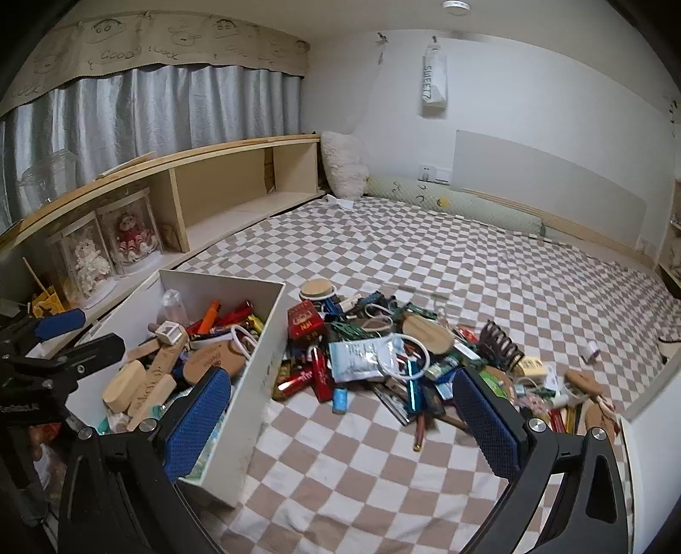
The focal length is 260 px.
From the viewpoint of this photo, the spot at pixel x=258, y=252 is seven hundred fifteen millimetres away.
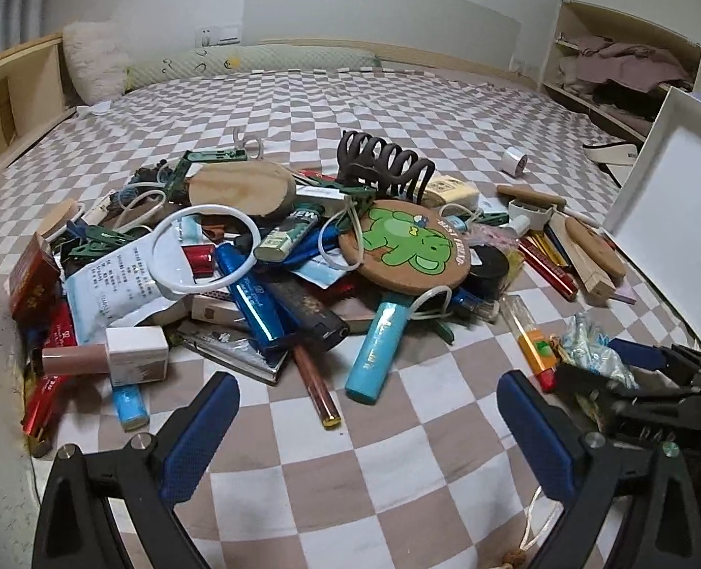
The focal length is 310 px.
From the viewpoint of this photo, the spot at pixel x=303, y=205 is two hundred forty-seven millimetres away.
